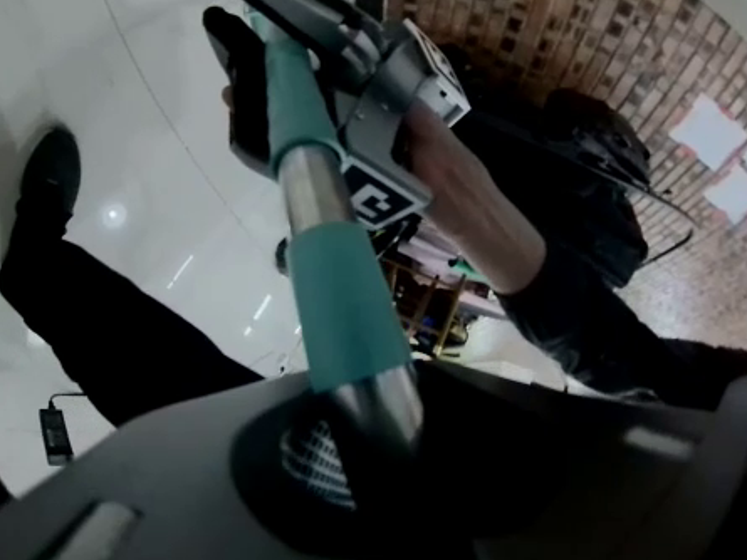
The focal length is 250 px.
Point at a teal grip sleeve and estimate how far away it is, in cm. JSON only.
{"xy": [355, 339], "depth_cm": 8.3}
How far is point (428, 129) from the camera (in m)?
0.169
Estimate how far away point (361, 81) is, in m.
0.132
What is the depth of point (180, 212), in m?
0.478
